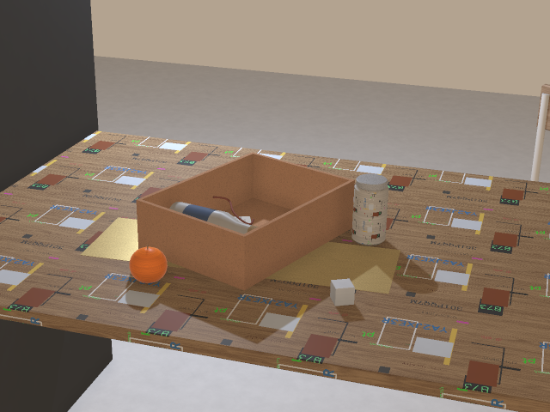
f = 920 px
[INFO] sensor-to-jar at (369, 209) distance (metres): 2.0
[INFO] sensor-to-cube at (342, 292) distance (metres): 1.8
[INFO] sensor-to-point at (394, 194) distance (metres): 2.3
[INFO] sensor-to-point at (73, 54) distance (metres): 2.6
